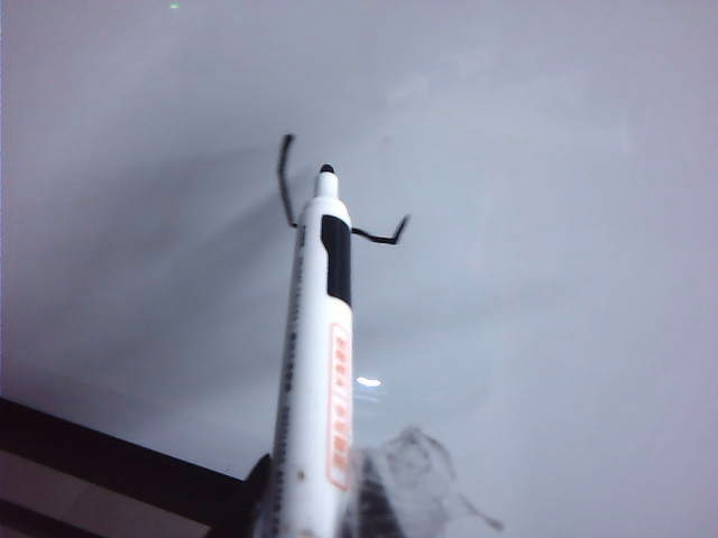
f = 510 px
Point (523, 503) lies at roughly 28.9 cm from the camera.
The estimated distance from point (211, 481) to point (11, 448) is 16.9 cm.
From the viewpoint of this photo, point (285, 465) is 9.1 cm away.
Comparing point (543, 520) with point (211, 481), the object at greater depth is point (211, 481).
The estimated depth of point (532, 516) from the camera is 29.3 cm.
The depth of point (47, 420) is 42.6 cm.
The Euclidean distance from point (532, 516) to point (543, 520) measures 0.7 cm.
